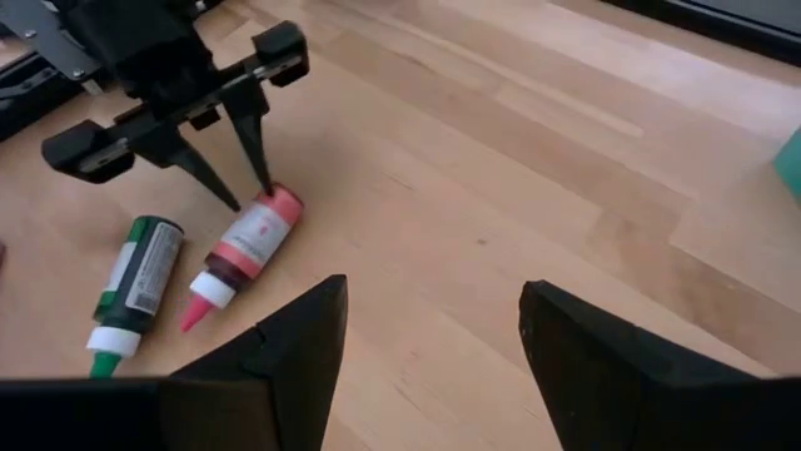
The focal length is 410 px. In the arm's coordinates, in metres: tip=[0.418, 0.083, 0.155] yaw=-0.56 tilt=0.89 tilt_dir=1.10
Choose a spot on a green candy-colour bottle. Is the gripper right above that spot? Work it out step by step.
Green candy-colour bottle: at (129, 302)
Spot straight below the gripper: (443, 386)
Gap right in the image ≈ -0.205 m
Gap up in the image ≈ 0.048 m
Image right, in the arm's axes = (cos(yaw), sin(yaw)) = (cos(-0.56), sin(-0.56)) = (0.847, -0.531)
Image up, in the arm's axes = (-sin(yaw), cos(yaw)) = (0.531, 0.847)
Move = gap right · image right + gap up · image up = -0.205 · (0.847, -0.531) + 0.048 · (0.531, 0.847) = (-0.148, 0.150) m
Goal = tip + move = (0.418, 0.083) + (-0.148, 0.150) = (0.270, 0.233) m
Length of the move = √((-0.148)² + 0.150²) = 0.211 m
Lined up (within 0.02 m)? 0.211 ≥ 0.02, so no
